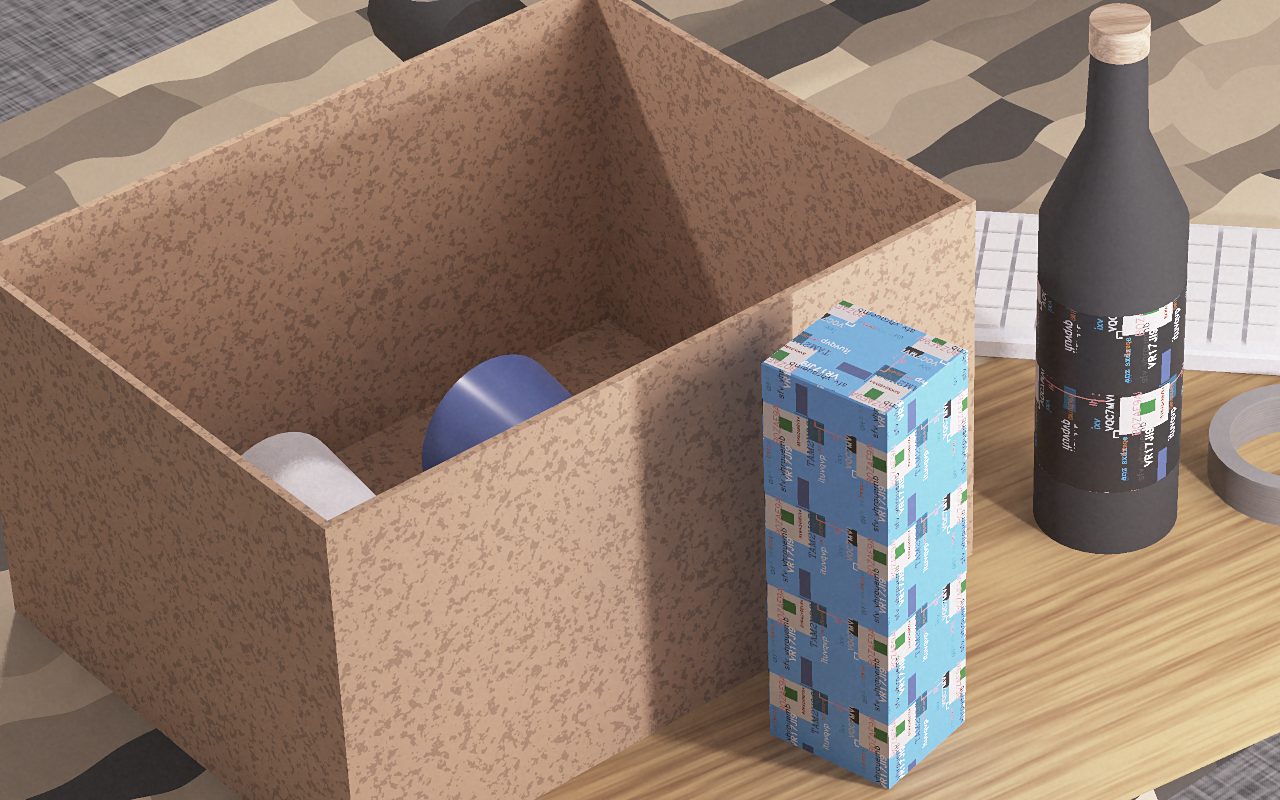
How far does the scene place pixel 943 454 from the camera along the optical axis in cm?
211.9

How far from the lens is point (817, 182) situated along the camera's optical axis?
91.00 inches

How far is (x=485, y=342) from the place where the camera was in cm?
247.3

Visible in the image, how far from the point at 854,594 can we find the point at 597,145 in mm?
418

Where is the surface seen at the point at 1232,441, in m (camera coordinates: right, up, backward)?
(0.317, -0.022, -2.401)

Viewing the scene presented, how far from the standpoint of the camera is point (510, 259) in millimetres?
2457

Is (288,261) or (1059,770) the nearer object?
(1059,770)

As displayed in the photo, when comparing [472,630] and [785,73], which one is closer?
[472,630]

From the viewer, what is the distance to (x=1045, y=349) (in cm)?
229.2

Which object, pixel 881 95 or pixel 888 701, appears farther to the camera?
pixel 881 95

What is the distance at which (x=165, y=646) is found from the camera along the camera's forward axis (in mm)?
2204

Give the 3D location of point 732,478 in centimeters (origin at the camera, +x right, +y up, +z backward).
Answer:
(4.5, -3.8, -218.9)

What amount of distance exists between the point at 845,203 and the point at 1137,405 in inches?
7.13

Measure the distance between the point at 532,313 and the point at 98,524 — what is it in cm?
36.4

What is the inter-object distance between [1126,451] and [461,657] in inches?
15.54

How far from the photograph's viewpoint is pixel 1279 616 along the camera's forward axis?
2.29m

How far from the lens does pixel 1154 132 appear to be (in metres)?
2.68
